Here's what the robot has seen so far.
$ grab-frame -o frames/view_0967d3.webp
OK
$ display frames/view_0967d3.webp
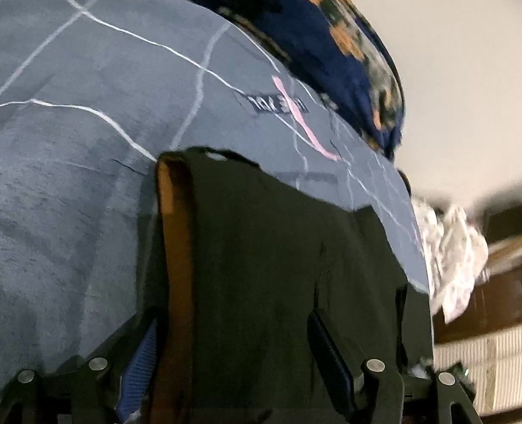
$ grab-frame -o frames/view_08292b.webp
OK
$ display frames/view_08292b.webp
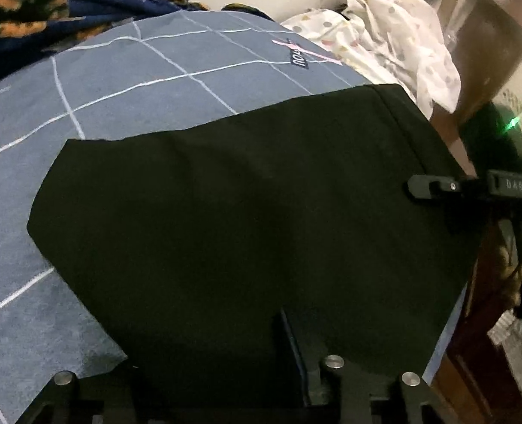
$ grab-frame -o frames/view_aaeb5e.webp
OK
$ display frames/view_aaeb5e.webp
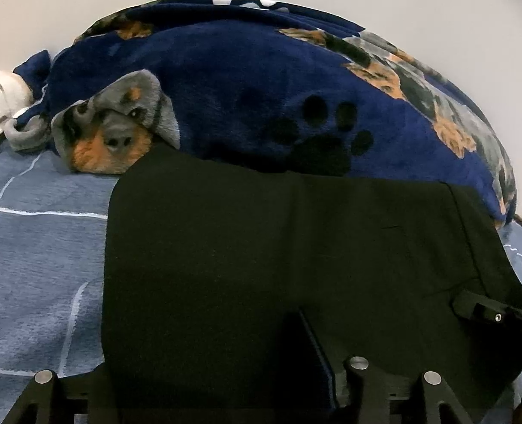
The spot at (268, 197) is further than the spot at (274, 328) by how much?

That's about 4 cm.

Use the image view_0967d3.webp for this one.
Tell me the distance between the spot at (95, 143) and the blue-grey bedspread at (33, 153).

Close to 3 cm.

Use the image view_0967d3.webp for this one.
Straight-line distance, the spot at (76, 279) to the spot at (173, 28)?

About 23 cm, straight-line.

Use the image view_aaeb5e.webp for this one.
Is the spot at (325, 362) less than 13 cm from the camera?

Yes.

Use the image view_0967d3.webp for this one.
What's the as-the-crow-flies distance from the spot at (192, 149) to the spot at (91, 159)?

Estimated: 7 cm.

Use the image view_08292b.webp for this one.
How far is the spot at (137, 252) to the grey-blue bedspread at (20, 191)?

Roughly 11 cm.

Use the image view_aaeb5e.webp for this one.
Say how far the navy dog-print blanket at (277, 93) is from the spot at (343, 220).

I'd say 10 cm.

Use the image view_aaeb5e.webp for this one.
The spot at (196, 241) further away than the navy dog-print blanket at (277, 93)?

No.

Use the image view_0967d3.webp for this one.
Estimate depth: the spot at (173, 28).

It's about 19 cm away.

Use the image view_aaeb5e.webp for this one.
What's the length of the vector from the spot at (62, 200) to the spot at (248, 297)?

About 15 cm, straight-line.

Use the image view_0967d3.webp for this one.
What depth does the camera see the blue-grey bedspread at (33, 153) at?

Roughly 8 cm from the viewpoint.

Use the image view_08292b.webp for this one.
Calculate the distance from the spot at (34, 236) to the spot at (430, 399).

19 cm or so.

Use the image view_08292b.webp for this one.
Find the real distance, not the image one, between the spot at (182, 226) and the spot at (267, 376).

Approximately 8 cm.

